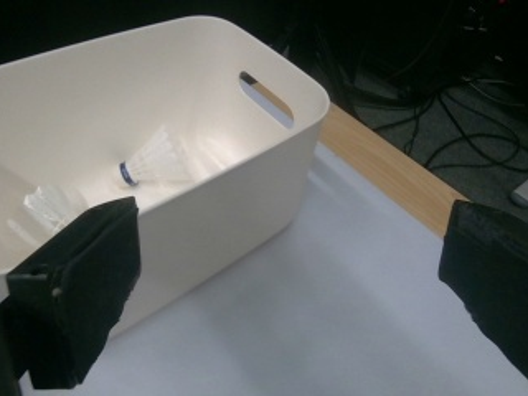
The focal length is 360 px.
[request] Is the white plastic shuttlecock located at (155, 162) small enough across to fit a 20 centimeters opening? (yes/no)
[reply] Yes.
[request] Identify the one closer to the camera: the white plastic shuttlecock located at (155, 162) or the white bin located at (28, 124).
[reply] The white bin.
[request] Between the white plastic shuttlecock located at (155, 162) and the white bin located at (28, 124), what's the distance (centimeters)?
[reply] 13.4 centimeters.
